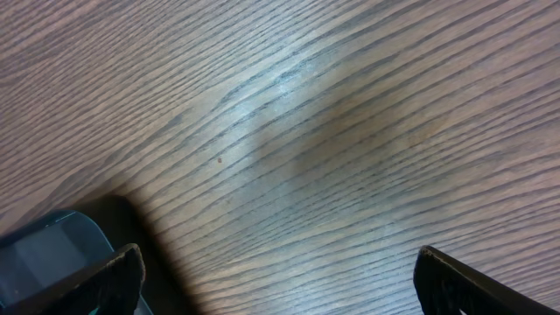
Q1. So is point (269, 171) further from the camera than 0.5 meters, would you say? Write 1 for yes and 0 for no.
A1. 0

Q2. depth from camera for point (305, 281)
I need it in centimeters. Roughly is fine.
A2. 22 centimeters

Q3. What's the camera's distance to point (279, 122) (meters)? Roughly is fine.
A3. 0.20 meters

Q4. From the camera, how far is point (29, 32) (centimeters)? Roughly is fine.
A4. 20 centimeters

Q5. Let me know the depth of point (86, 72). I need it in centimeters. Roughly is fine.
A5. 21 centimeters

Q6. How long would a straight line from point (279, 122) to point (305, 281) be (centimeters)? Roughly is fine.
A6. 13 centimeters

